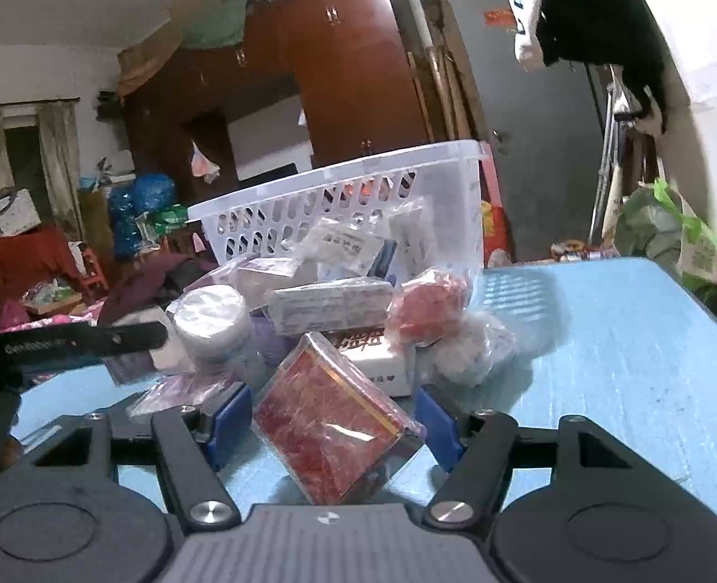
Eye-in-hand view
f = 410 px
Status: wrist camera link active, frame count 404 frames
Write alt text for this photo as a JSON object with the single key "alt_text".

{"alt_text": "A gripper in front of a pile of small packaged items on a light blue surface, with a pale slotted plastic basket behind them in a cluttered room."}

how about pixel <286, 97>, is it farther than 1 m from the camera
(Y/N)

Y

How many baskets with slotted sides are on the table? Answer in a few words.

Just one.

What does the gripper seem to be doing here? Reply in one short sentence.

It seems to be picking up a wrapped item from a pile on the table.

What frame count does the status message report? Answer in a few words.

404 frames

